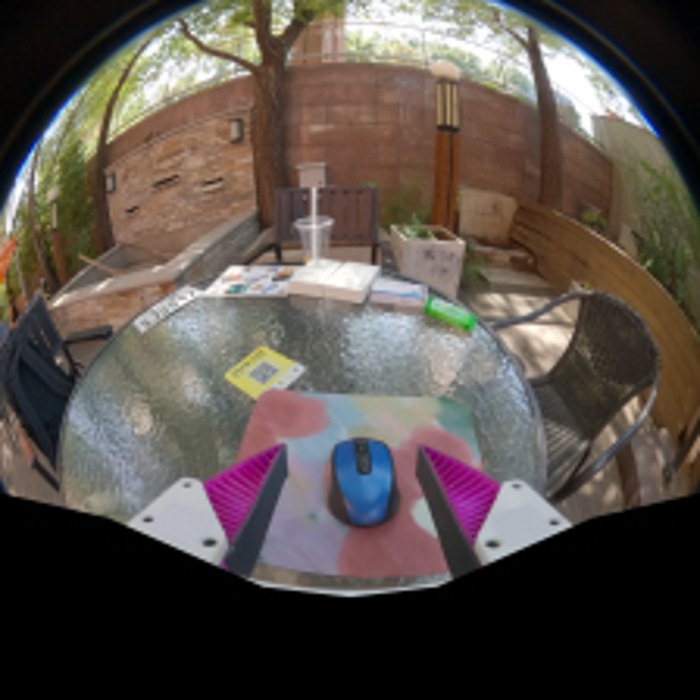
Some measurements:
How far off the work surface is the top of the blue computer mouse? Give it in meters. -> 0.036 metres
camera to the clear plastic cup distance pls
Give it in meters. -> 0.558 metres
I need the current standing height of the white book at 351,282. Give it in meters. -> 0.028 metres
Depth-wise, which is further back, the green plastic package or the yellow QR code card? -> the green plastic package
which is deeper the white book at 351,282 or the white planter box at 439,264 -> the white planter box
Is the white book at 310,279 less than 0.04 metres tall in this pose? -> yes
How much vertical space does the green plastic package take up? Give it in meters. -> 0.018 metres
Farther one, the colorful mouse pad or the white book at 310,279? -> the white book
